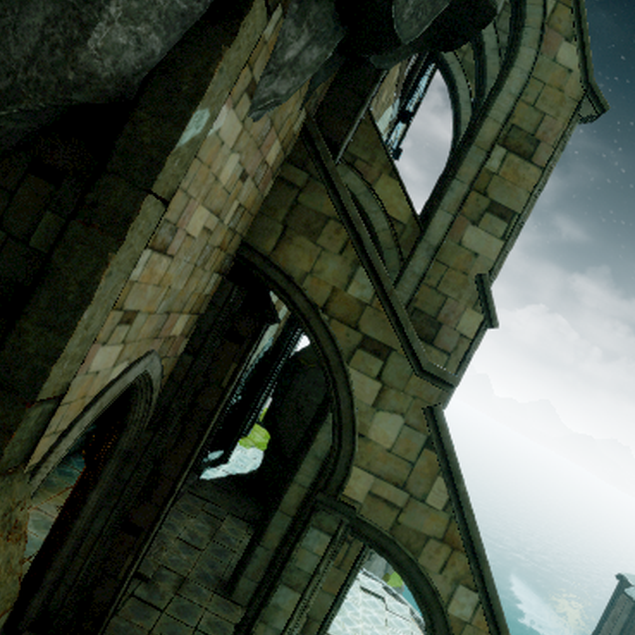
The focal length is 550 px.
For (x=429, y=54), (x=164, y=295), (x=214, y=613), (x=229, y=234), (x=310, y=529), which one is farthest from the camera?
(x=429, y=54)

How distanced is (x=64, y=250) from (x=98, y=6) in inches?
90.9

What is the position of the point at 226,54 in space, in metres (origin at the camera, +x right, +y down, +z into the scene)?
(-0.91, -2.72, 5.85)

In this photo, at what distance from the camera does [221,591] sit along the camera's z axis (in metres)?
14.2

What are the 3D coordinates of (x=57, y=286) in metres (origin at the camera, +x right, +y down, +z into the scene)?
(-2.60, -0.31, 5.90)

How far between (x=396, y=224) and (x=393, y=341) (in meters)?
5.13

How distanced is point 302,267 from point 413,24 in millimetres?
4286

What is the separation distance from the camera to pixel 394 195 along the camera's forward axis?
1396cm

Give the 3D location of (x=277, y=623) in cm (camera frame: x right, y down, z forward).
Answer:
(-64, 535, 970)

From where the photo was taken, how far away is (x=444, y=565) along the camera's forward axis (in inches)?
378

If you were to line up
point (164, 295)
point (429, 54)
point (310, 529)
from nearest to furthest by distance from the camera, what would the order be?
point (164, 295), point (310, 529), point (429, 54)

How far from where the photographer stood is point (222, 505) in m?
19.0

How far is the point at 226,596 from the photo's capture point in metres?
14.0

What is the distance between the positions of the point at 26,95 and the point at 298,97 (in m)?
4.30

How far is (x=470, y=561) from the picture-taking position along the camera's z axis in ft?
31.3

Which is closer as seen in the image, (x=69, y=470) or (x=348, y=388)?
(x=348, y=388)

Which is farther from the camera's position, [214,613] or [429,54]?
[429,54]

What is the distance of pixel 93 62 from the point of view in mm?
5417

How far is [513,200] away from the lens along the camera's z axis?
1371 centimetres

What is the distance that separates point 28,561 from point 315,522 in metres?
6.60

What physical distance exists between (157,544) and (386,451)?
26.6ft

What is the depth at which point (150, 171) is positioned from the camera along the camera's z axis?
5865 mm

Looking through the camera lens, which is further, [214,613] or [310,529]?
[214,613]
